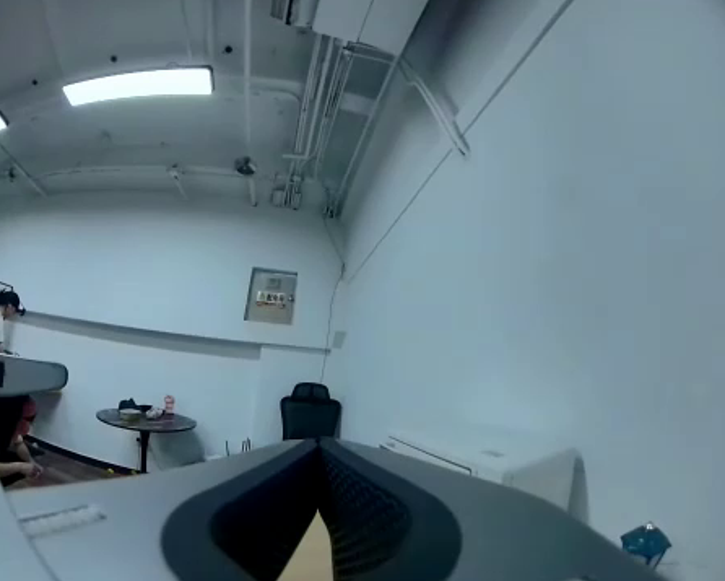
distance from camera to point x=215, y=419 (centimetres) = 174
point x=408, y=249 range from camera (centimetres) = 132
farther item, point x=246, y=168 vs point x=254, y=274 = point x=254, y=274
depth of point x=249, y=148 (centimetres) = 184
